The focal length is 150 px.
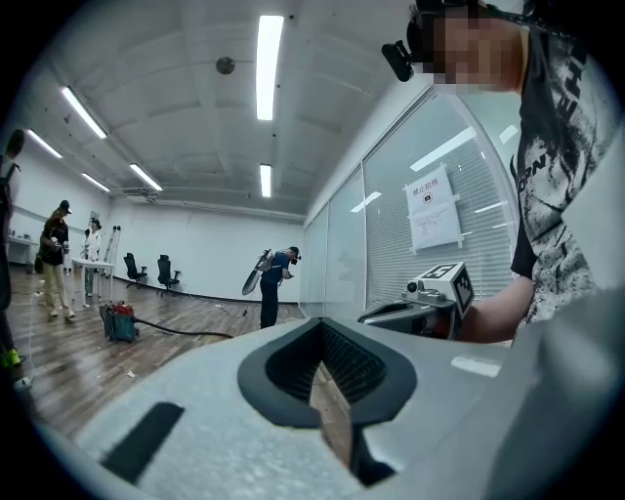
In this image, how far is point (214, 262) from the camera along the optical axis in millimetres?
3673

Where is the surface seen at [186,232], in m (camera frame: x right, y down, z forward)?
(-3.797, -0.548, 3.482)

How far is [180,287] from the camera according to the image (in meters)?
3.279

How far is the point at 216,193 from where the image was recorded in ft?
12.024

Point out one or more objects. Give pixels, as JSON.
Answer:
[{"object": "vacuum cleaner", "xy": [121, 321]}]

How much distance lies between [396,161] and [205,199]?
15.408ft

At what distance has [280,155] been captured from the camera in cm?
288.7

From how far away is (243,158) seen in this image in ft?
9.625

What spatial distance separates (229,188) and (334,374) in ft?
15.910

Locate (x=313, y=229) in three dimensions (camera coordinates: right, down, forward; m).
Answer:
(-0.063, -0.527, 3.407)

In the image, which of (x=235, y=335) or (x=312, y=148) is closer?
(x=235, y=335)

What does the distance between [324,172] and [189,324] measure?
12.547 feet

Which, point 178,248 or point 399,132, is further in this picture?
point 178,248

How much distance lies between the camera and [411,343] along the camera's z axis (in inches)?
2.57

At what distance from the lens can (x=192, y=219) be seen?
3.583 meters

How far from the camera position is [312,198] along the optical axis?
12.374ft

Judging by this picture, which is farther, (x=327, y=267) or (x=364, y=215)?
(x=327, y=267)

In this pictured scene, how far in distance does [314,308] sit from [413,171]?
2.561m
